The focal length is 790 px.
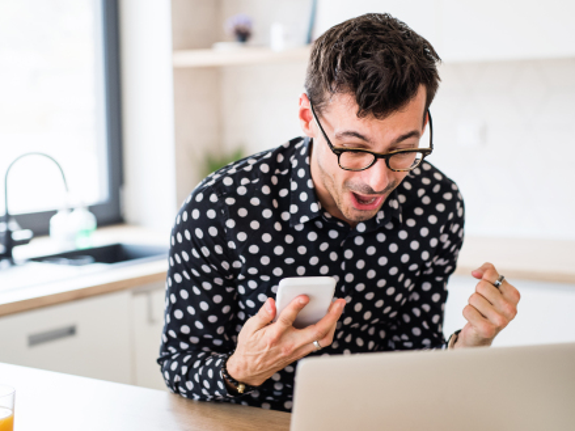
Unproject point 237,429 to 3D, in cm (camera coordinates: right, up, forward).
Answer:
(-7, -31, 115)

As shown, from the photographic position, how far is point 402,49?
132cm

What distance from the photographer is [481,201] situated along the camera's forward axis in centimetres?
298

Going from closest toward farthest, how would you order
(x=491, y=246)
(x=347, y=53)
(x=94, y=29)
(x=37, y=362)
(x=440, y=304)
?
1. (x=347, y=53)
2. (x=440, y=304)
3. (x=37, y=362)
4. (x=491, y=246)
5. (x=94, y=29)

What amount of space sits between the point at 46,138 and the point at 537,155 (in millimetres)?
1872

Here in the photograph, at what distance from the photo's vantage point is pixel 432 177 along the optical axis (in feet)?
5.37

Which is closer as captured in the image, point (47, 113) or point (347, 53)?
point (347, 53)

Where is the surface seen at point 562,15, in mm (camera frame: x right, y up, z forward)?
(847, 617, 2434)

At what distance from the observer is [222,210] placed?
1.45 meters

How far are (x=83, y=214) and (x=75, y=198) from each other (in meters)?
0.47

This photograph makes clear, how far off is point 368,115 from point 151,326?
4.76ft

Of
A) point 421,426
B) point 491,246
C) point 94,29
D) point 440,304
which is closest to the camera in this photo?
point 421,426

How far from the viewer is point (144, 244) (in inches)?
115

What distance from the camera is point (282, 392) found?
149 cm

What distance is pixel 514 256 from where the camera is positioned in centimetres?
252

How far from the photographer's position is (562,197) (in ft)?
9.33

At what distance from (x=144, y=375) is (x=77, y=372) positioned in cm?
31

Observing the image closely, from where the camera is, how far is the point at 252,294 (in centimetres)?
148

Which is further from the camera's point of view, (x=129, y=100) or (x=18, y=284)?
(x=129, y=100)

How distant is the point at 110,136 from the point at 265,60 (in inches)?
30.6

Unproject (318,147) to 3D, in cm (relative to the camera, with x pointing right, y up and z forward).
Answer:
(6, 12, 142)

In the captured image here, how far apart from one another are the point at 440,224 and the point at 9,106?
6.43 feet

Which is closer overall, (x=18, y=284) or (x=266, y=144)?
(x=18, y=284)
